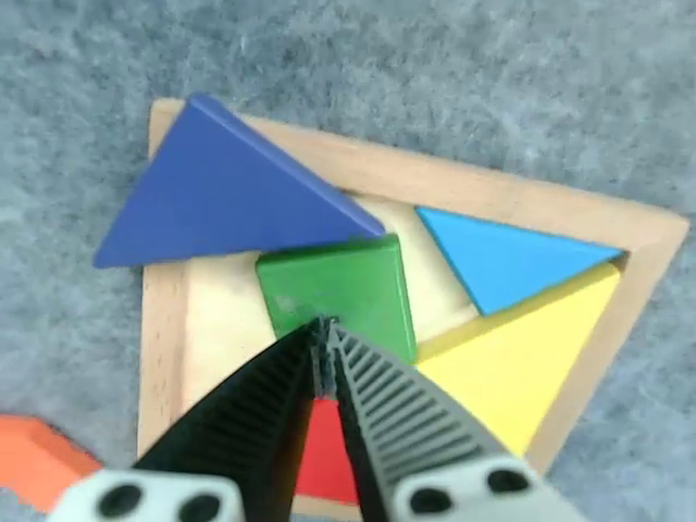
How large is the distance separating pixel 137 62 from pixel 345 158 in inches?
1.94

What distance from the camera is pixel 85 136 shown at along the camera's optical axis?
0.375 ft

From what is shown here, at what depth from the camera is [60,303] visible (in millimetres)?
135

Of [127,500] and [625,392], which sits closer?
[127,500]

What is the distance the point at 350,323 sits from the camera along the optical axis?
123 mm

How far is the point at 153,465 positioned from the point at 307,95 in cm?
7.8

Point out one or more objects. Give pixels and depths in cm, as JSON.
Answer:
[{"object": "square wooden tray", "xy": [164, 360], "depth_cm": 13.3}]

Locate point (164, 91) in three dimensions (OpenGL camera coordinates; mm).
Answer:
(-40, 37, -109)

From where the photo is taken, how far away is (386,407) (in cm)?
9.5

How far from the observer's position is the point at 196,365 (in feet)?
0.459

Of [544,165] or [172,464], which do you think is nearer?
[172,464]

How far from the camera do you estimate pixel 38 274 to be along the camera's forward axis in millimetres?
132

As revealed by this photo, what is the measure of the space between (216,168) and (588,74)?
80 mm

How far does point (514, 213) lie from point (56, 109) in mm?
106

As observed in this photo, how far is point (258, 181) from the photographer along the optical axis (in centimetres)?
10.2

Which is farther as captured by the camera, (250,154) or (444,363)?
(444,363)

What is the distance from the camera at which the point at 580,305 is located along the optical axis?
119mm

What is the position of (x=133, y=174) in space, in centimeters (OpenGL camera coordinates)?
(-5.1, 2.1, -11.8)
